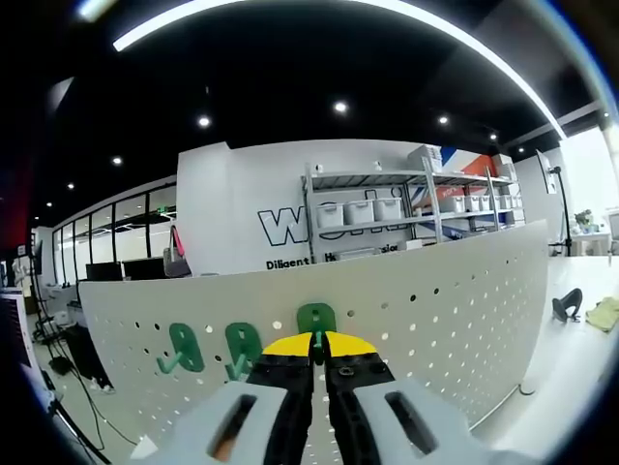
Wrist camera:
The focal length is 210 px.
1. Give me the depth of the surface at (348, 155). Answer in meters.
2.71
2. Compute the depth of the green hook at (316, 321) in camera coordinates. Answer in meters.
0.13
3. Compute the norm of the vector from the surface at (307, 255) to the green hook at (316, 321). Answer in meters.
2.46
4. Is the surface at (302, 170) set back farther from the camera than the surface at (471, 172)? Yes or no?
No
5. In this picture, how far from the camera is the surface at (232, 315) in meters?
0.13
